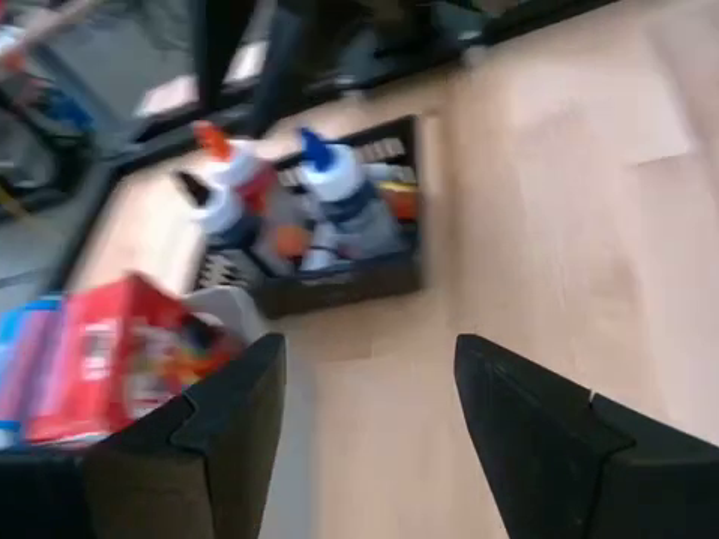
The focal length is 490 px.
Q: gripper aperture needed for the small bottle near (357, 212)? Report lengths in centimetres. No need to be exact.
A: 3 cm
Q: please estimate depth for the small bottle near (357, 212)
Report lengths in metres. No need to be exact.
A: 0.25 m
